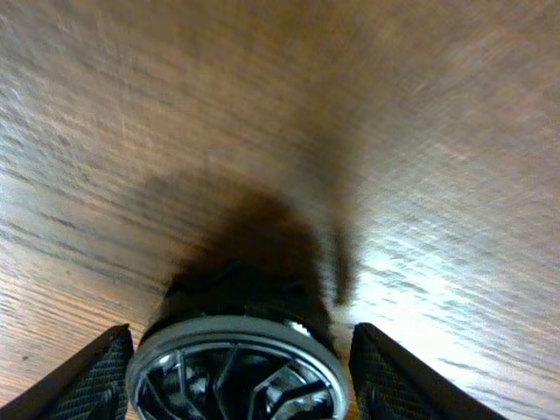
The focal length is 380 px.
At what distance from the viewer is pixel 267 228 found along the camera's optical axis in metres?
0.09

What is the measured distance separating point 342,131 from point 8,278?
3.78 inches

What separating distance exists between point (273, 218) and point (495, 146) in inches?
1.95

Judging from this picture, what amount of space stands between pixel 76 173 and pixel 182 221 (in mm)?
27

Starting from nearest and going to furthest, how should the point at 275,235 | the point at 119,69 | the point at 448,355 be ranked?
the point at 119,69 → the point at 275,235 → the point at 448,355

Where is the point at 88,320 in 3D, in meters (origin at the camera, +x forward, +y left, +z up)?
(0.106, 0.056, -0.032)

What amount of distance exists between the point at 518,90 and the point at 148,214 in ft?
0.27

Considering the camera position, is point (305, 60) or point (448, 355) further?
point (448, 355)

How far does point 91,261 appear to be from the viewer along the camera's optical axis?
0.10m

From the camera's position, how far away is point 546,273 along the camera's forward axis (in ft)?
0.33

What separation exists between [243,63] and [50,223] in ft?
0.20

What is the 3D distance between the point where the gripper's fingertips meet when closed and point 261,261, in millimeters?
21

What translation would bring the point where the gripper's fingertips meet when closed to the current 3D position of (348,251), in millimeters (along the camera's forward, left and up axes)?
(1, -26, 24)

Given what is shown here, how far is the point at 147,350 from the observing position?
8.0cm

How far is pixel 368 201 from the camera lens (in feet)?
0.29

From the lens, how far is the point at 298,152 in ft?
0.27

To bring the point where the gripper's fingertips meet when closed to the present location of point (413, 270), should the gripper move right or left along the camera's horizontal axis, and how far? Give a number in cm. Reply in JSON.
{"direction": "right", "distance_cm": 4.3}

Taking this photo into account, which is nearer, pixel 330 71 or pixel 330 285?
pixel 330 71

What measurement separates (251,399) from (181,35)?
7.8cm

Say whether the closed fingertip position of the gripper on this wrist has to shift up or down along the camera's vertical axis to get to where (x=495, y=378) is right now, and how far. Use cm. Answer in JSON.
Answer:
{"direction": "down", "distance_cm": 1.8}

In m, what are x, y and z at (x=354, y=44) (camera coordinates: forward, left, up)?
(0.072, -0.014, 0.031)

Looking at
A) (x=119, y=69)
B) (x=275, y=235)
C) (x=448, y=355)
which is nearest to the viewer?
(x=119, y=69)

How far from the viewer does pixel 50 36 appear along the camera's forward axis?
0.224ft

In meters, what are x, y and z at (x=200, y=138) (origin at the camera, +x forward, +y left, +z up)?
(0.080, 0.017, 0.015)

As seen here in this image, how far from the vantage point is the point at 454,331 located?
4.37 inches

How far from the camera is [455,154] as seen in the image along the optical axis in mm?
84

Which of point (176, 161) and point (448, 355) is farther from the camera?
point (448, 355)
